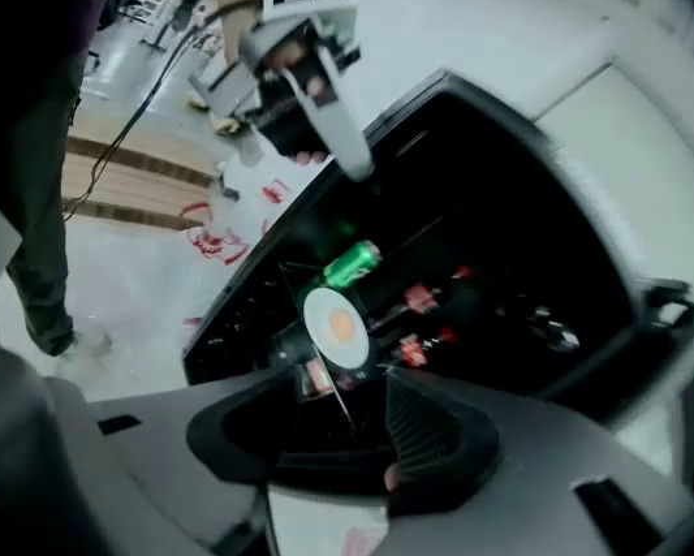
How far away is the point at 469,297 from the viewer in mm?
355

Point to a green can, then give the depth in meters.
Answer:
(352, 262), 0.380 meters

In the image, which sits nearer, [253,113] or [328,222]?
[253,113]

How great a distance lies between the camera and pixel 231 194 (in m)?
1.28

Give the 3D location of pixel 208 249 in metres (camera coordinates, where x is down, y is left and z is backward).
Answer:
(-0.072, 0.363, -0.449)

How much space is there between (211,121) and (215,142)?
0.36 m

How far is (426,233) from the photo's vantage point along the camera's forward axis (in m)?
0.43

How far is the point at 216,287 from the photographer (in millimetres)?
466

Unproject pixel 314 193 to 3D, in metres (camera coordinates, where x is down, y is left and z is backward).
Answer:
(-0.115, 0.044, -0.250)

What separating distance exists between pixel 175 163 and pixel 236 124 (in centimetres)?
67.5

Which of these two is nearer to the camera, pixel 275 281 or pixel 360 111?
pixel 275 281

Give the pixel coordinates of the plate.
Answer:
(336,327)

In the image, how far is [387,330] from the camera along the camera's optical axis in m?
0.41

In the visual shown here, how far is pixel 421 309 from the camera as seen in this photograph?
361 millimetres

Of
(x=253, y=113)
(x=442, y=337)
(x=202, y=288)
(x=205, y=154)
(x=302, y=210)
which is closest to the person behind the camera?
(x=253, y=113)

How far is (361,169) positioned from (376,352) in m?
0.35

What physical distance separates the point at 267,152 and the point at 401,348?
1.43 m

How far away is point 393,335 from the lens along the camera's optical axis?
41.8 cm

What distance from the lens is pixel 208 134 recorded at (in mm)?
1093
